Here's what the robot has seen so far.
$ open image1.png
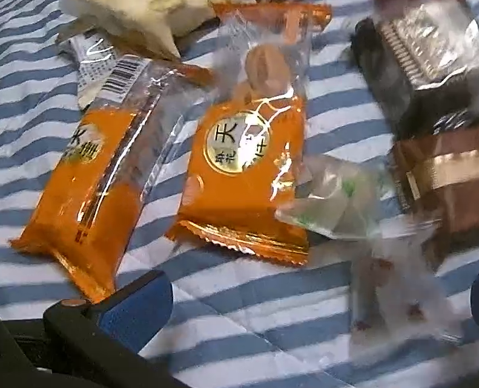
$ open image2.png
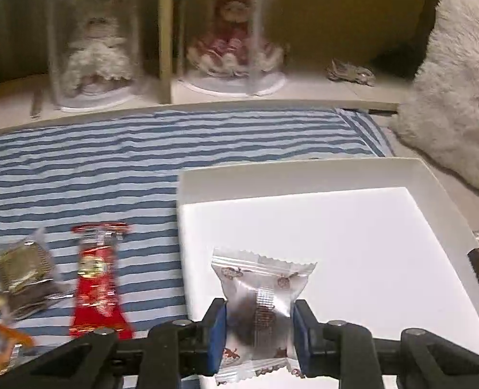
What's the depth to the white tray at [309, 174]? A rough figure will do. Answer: 43 cm.
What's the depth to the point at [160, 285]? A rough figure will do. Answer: 34 cm.
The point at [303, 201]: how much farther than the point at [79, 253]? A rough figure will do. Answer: 12 cm.
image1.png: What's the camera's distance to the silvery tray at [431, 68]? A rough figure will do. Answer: 18 cm.
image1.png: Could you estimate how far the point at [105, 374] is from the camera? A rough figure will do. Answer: 8 cm.
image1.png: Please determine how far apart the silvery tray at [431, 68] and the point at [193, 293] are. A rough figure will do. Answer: 14 cm.
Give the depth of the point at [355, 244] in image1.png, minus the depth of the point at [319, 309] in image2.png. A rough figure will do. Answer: -16 cm.
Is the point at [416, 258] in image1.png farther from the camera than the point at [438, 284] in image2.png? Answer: Nope.
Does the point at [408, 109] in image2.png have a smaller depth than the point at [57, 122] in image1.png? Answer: Nope.
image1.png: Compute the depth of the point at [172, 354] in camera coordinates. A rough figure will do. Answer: 17 cm.
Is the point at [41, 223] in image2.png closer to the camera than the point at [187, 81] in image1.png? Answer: Nope.
